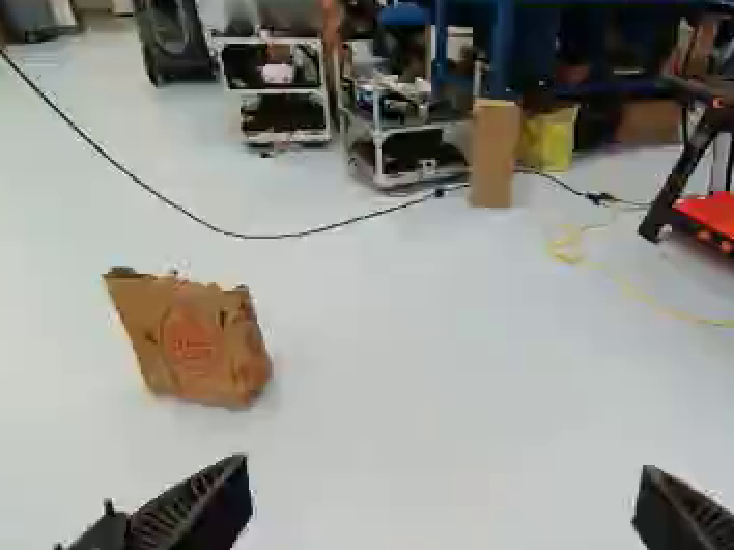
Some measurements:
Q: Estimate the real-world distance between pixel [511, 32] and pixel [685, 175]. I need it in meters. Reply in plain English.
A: The direct distance between pixel [511, 32] and pixel [685, 175] works out to 1.072 m.
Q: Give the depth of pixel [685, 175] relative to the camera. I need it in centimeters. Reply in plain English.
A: Along the camera's viewing axis, pixel [685, 175] is 191.8 cm out.
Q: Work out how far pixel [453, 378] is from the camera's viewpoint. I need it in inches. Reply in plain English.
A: Pixel [453, 378] has a depth from the camera of 56.2 in.
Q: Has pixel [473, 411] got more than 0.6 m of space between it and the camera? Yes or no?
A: yes
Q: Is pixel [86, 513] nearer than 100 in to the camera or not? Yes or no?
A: yes
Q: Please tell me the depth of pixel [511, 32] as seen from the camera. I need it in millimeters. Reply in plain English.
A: In this image, the depth of pixel [511, 32] is roughly 2459 mm.
